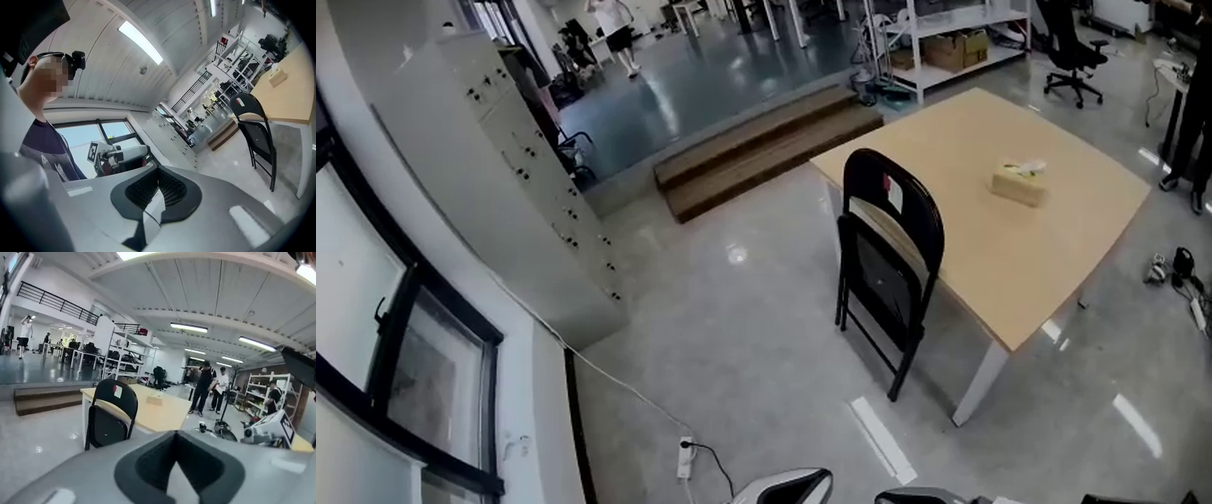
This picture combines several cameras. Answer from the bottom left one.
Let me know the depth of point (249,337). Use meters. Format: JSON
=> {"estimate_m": 2.68}
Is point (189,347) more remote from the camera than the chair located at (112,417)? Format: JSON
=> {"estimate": true}
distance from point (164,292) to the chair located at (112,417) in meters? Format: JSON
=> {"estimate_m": 2.76}
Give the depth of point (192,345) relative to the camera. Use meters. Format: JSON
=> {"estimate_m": 5.13}
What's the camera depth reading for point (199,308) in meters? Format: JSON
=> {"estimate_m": 2.42}
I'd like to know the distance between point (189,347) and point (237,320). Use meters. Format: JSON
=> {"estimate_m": 2.96}
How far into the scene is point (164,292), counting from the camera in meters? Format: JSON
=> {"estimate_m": 2.15}
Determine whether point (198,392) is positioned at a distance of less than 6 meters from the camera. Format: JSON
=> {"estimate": true}
